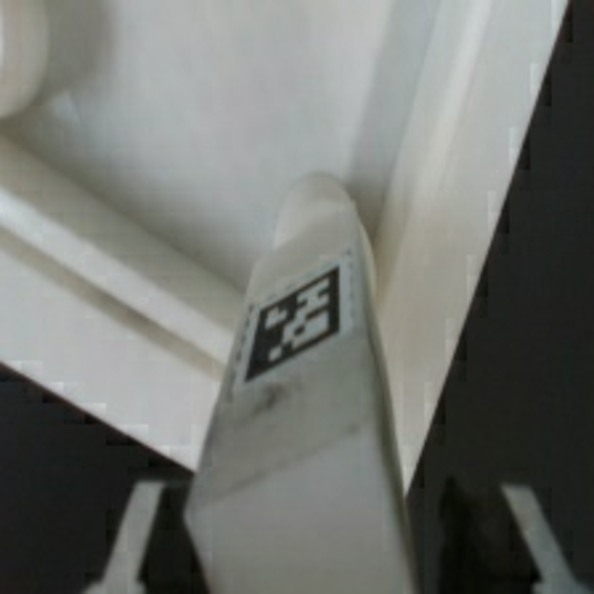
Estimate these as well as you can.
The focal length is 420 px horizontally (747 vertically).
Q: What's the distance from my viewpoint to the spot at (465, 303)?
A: 13.8 cm from the camera.
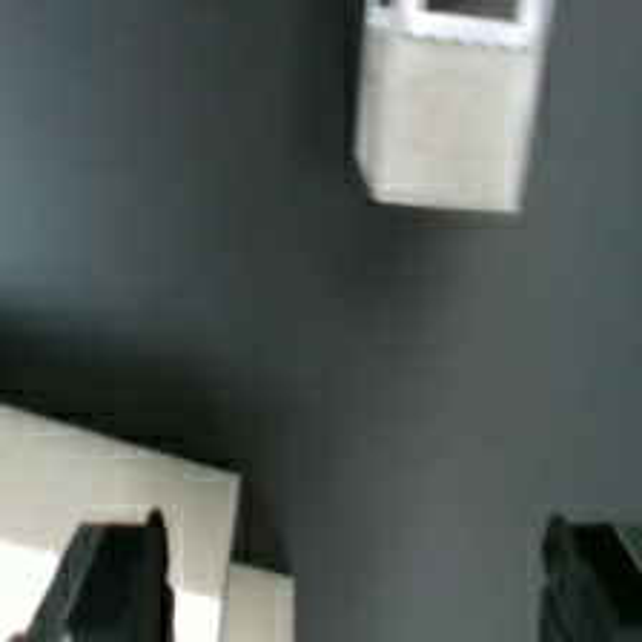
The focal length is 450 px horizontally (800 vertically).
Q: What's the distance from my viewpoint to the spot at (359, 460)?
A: 13.9 cm from the camera.
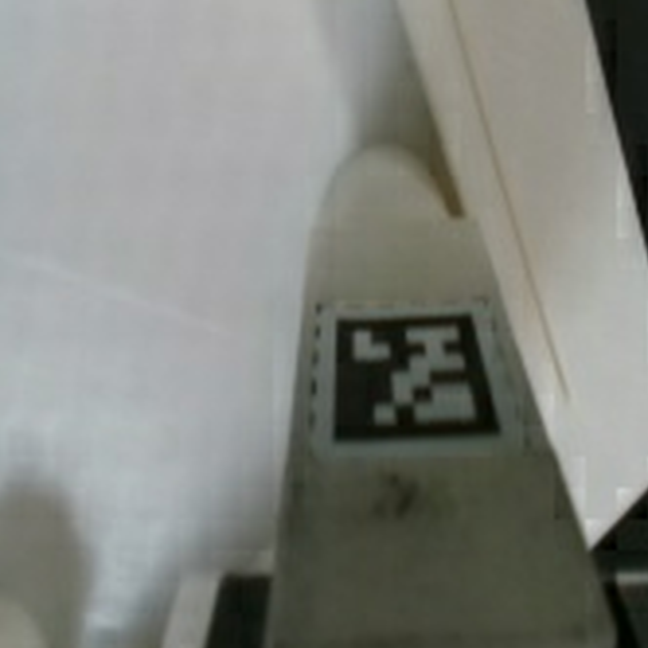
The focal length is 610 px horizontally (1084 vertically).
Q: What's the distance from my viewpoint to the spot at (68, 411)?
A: 14.8 cm from the camera.
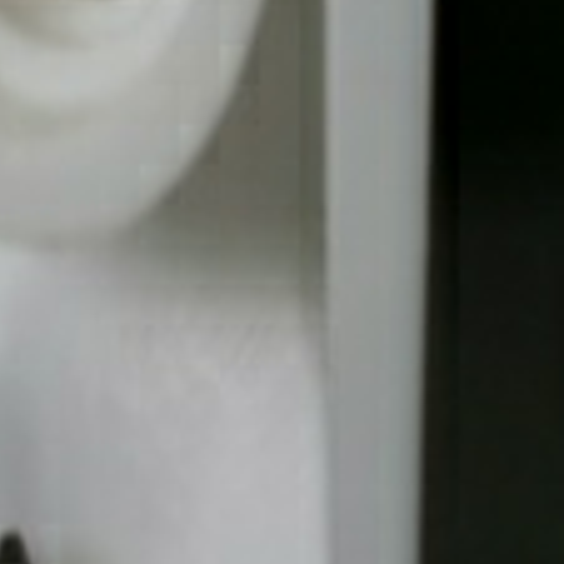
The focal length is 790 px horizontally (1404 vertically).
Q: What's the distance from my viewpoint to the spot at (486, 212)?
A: 8.3 cm from the camera.
